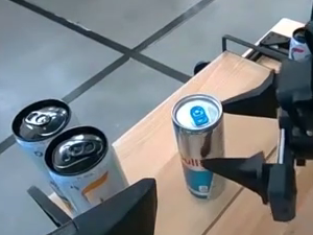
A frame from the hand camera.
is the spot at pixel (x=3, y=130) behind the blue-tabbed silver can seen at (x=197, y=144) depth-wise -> yes
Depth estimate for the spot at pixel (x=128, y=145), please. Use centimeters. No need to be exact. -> around 51 cm
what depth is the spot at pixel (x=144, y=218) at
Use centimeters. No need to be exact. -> around 9 cm
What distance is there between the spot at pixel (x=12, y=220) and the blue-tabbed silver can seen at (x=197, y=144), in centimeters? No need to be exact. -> around 155 cm
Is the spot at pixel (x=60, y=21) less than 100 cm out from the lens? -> no
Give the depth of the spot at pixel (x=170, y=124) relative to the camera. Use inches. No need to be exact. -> around 21 in
